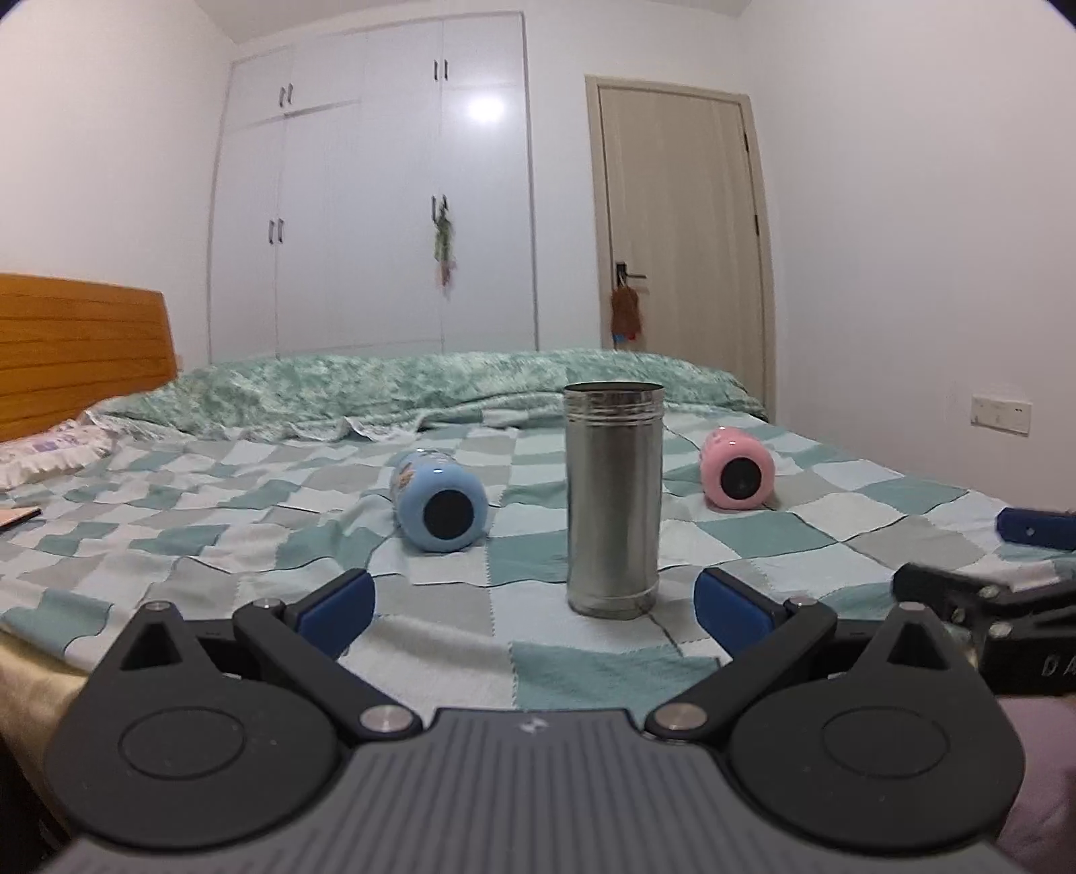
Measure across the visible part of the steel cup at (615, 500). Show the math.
True size ~ 5.9 cm
Edge pixels: (567, 500), (661, 500)
Apparent size = 661 - 567 = 94 px
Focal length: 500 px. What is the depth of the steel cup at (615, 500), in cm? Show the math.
Distance from the camera = focal length * true size / apparent size = 500 * 5.9 / 94 = 31.4 cm
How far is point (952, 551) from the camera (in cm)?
29.8
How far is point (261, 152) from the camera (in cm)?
204.7
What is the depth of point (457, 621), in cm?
30.6
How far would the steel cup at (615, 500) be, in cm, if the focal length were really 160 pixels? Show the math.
Distance from the camera = focal length * true size / apparent size = 160 * 5.9 / 94 = 10.0 cm
